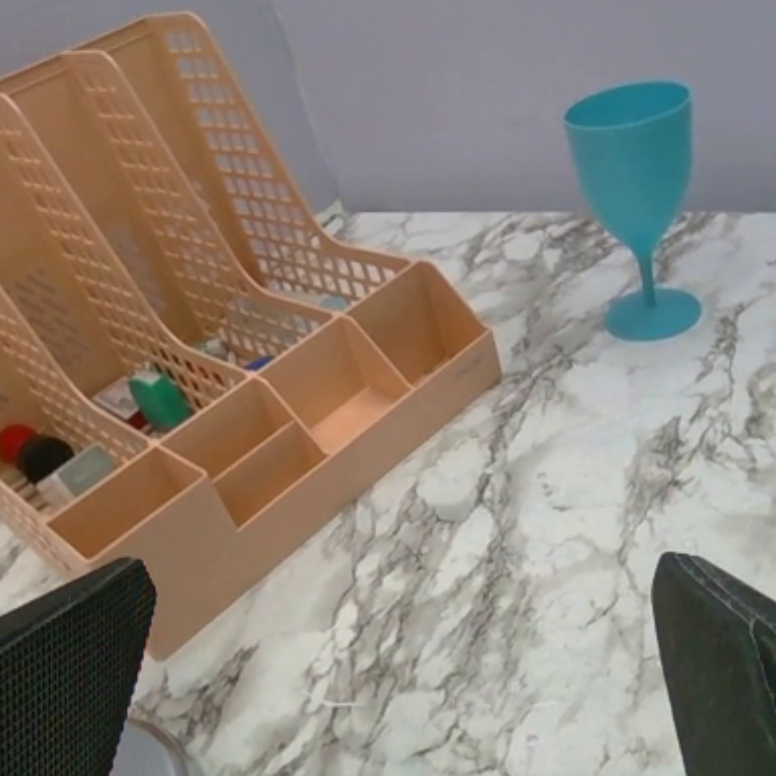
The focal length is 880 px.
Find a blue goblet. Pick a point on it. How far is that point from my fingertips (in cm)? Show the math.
Where the fingertips would meet: at (399, 576), depth ≈ 14.9 cm
Blue goblet: at (627, 122), depth ≈ 60.8 cm
Ahead = object depth − fingertip depth = 60.8 − 14.9 = 45.9 cm
Right of the fingertips ≈ 13.6 cm
Down from the fingertips ≈ -25.9 cm
Straight-line distance = √(ahead² + right² + down²) = √(45.9² + 13.6² + (-25.9)²) = 54.4 cm
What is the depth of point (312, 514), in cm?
57.7
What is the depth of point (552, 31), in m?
0.810
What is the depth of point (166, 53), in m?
0.721
